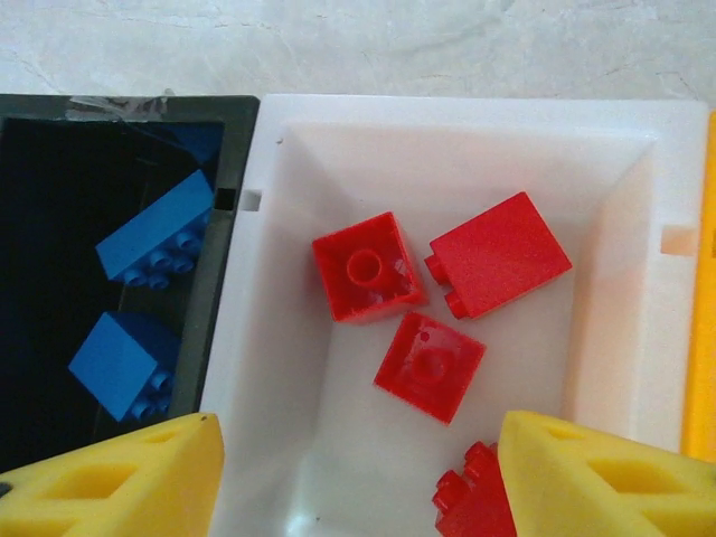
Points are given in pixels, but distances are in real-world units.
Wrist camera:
Calculate the distance from point (191, 246) to point (651, 130).
Answer: 18.1 centimeters
From where this photo was taken, how far away is point (651, 130)?
Answer: 10.8 centimeters
How far into the scene is point (260, 389), counting from the camera?
Answer: 14.5 centimeters
point (585, 103) further from lens than point (21, 486)
Answer: yes
Please report the distance between the lens and point (218, 123).
Answer: 14.4 centimeters
Range to point (53, 210)?
Answer: 19.4 centimeters
How far away from the viewer does point (191, 246) sit?
Answer: 20.7 centimeters
Can you estimate how far point (260, 389) is from point (21, 486)?
Answer: 8.4 centimeters
